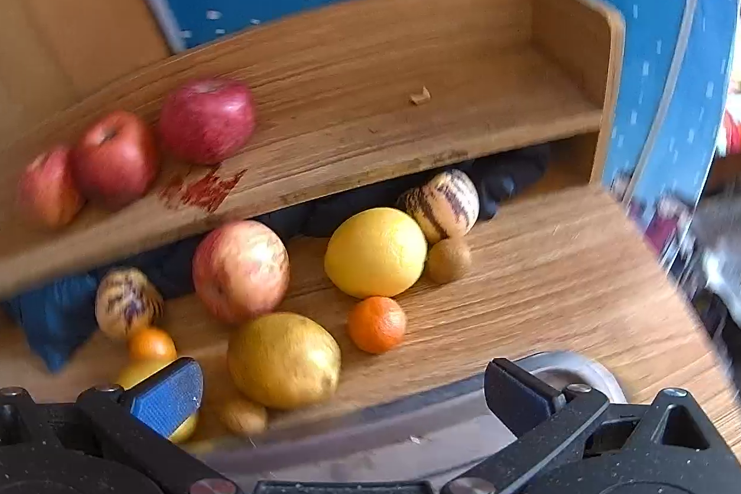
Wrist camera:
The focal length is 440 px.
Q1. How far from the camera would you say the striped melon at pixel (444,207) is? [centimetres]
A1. 27.1 cm

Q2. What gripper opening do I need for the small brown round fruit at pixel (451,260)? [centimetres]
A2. 2.8 cm

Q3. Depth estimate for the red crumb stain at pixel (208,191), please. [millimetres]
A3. 292 mm

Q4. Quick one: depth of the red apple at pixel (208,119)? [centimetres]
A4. 27.0 cm

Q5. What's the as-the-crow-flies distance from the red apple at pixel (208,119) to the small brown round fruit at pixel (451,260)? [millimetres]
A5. 181 mm

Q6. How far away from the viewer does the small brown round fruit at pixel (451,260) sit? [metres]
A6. 0.270 m

